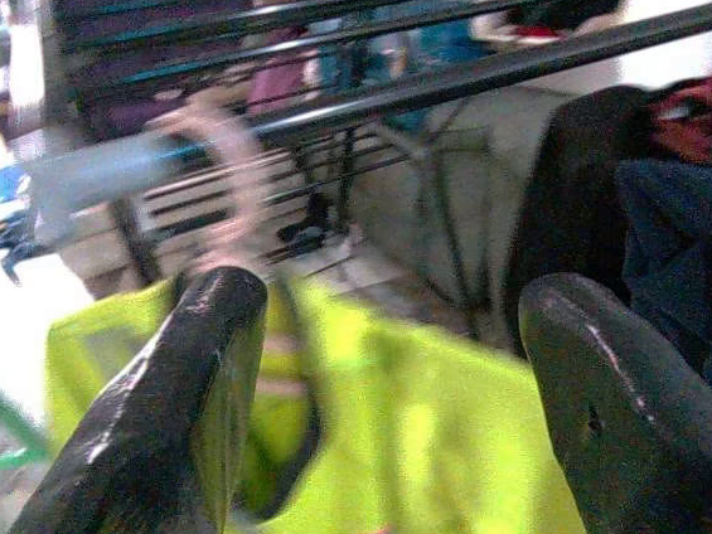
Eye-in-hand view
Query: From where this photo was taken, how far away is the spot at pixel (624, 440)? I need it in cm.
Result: It's 6.6 cm away.
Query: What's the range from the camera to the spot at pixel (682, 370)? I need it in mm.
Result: 67 mm.
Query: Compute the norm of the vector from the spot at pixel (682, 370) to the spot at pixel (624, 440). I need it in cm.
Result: 1.2 cm or so.
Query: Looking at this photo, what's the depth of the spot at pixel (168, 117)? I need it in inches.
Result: It's roughly 9.0 in from the lens.
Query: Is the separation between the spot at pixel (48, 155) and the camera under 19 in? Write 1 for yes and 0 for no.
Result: 1
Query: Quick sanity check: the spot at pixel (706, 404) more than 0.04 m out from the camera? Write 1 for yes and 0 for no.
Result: 1
